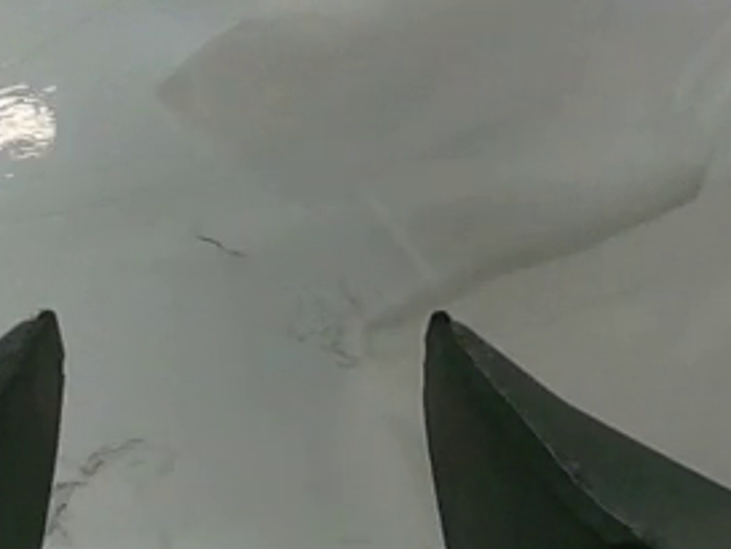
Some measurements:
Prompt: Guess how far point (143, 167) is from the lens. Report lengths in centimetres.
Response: 21.0 centimetres

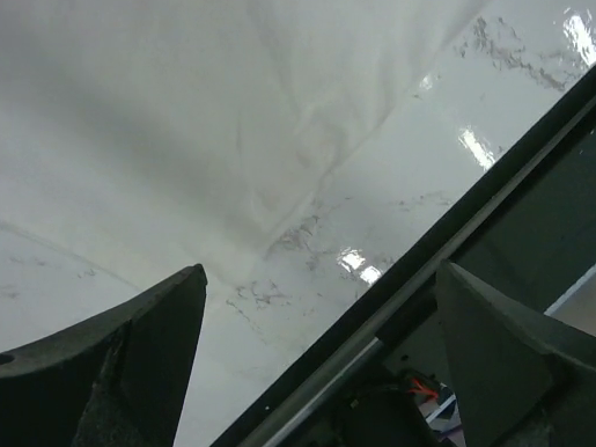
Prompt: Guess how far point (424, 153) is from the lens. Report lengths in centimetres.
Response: 27.5 centimetres

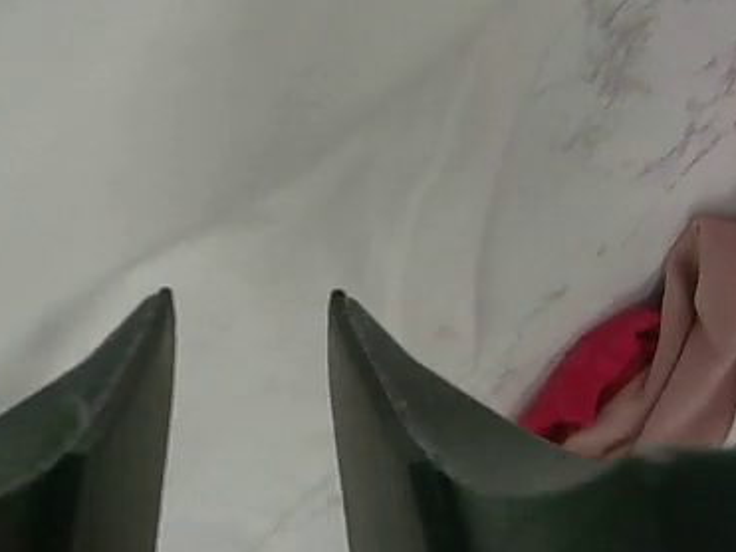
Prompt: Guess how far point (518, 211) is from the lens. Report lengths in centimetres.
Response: 24.0 centimetres

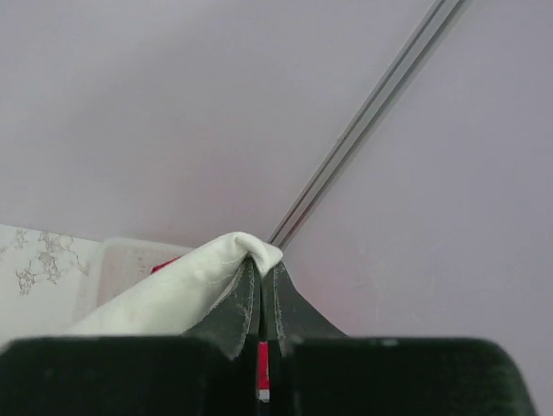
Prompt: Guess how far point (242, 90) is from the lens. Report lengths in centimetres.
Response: 54.7 centimetres

